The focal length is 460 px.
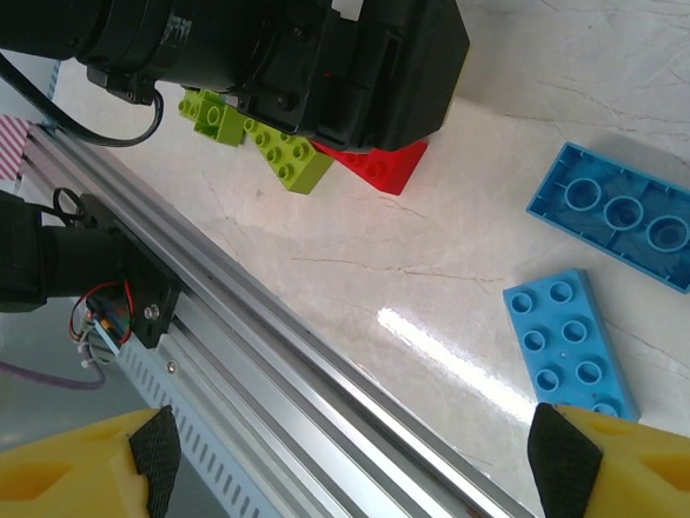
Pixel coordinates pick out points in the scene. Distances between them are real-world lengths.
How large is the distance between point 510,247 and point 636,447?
154 millimetres

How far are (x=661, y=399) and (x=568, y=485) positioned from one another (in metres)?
0.133

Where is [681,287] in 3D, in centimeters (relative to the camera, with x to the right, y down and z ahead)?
(11.6, 1.0, 15.8)

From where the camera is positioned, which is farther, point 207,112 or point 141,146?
point 141,146

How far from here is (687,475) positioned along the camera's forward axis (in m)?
0.069

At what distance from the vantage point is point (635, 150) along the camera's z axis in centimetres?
18.7

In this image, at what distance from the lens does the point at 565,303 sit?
0.181 metres

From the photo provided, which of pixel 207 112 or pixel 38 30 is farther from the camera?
pixel 207 112

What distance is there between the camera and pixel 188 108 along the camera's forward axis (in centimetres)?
34.5

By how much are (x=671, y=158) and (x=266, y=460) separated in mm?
286

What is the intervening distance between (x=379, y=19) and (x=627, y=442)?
0.480ft

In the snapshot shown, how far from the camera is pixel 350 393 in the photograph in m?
0.275

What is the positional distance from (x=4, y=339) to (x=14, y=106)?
31.3 cm

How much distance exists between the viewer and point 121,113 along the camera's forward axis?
0.452 metres

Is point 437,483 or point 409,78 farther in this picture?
point 437,483

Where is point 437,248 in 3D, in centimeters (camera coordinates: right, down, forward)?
(4.8, -0.5, 24.0)

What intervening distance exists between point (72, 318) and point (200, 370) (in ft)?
0.676

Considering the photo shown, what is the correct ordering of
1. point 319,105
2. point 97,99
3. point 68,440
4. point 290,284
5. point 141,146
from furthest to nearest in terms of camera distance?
point 97,99, point 141,146, point 290,284, point 319,105, point 68,440

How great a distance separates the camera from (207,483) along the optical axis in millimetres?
350

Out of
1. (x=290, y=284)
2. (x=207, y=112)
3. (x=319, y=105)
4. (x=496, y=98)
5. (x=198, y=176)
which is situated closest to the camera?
(x=319, y=105)

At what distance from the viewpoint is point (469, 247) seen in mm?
230

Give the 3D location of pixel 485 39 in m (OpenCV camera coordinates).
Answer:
(0.070, -0.109, 0.227)

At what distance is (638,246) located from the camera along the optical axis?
0.170 m
